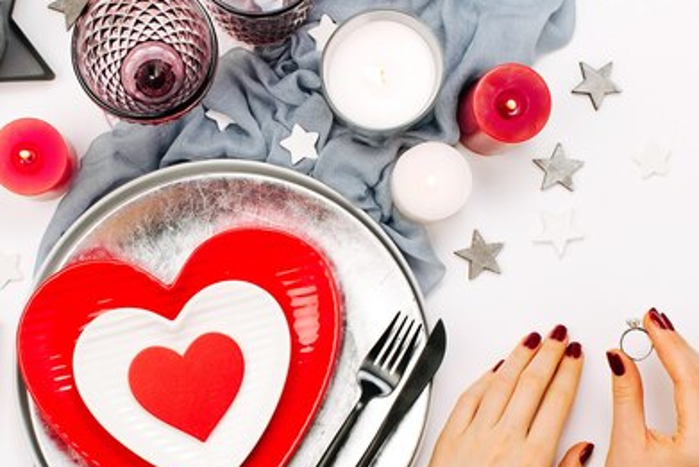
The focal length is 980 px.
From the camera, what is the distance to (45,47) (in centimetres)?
81

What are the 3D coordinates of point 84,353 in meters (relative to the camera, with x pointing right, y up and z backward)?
(-0.19, -0.09, -0.72)

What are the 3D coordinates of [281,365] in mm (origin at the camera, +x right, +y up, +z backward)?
(-50, -98, -724)

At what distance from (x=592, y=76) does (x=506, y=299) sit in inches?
7.7

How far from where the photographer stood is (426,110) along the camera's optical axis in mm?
737

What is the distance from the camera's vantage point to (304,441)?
2.46ft

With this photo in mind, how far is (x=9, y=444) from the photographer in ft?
2.57

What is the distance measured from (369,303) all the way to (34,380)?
25 cm

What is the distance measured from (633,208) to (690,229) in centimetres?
5

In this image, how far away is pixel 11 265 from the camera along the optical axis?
2.60 ft

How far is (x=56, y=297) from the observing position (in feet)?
2.37

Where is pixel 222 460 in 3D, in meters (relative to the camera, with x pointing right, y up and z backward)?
(-0.09, -0.17, -0.72)

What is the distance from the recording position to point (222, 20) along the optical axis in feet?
2.48

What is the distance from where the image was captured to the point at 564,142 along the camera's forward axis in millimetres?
804

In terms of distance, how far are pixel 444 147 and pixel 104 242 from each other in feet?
0.89

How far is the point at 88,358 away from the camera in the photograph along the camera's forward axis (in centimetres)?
72

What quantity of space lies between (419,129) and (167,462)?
32 centimetres

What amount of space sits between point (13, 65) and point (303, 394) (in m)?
0.35
